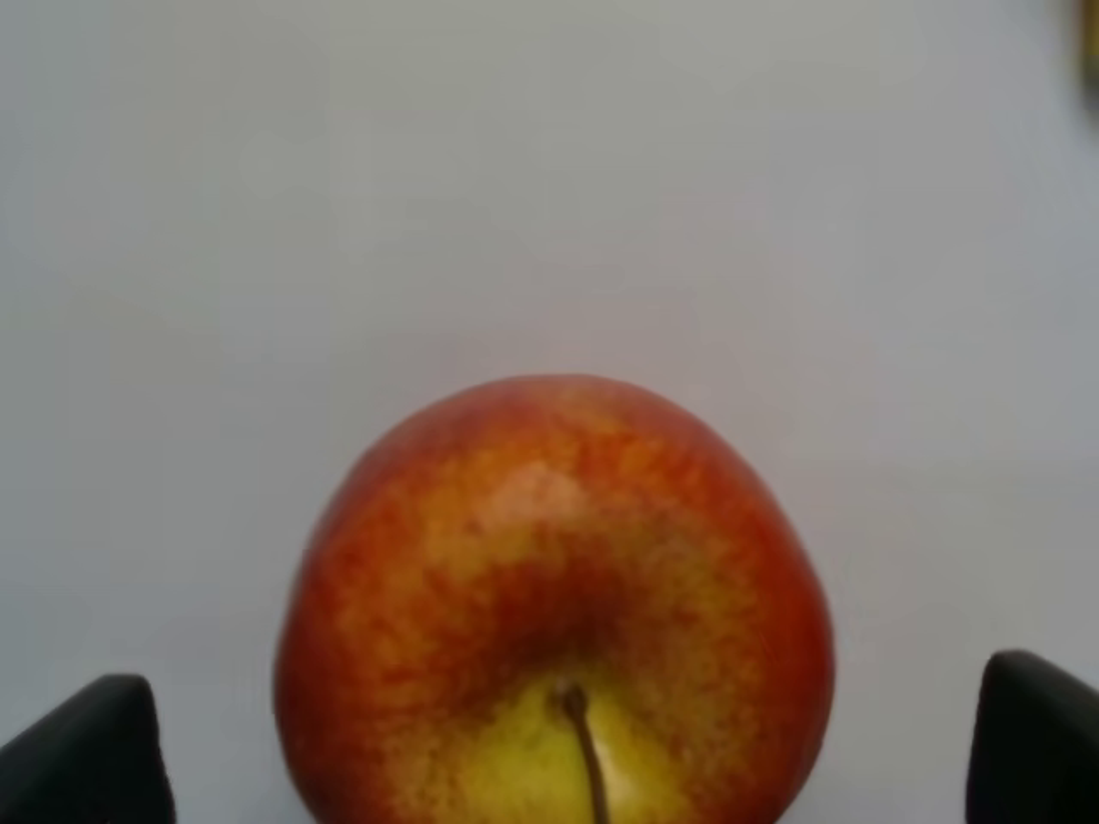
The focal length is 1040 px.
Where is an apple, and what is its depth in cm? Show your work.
Position in the image: (558, 613)
Edges: (291, 599), (825, 599)
Apparent size = 825 - 291 = 534 px
Actual size ≈ 7.1 cm
Depth = focal length · actual size / apparent size = 1040 · 7.1 / 534 = 13.8 cm
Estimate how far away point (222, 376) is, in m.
0.187
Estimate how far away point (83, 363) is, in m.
0.188
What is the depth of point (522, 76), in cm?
17.2
